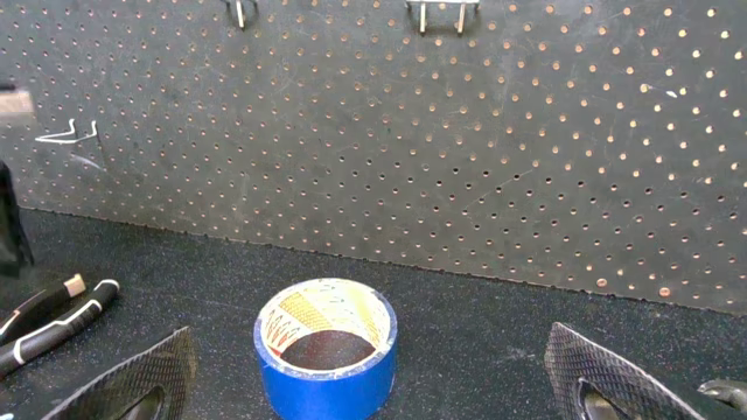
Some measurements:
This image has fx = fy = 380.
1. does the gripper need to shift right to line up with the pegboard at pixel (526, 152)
Yes
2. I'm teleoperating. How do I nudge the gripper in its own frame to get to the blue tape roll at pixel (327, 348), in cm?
Left 3.6cm, down 15.5cm, forward 13.4cm
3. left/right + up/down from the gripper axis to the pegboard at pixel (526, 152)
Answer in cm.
Right 12.3cm, down 3.0cm
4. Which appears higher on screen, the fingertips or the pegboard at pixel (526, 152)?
The pegboard at pixel (526, 152)
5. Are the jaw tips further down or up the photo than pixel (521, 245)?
Down
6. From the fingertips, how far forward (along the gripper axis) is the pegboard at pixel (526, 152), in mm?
228mm
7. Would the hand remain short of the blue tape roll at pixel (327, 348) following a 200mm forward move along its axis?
No
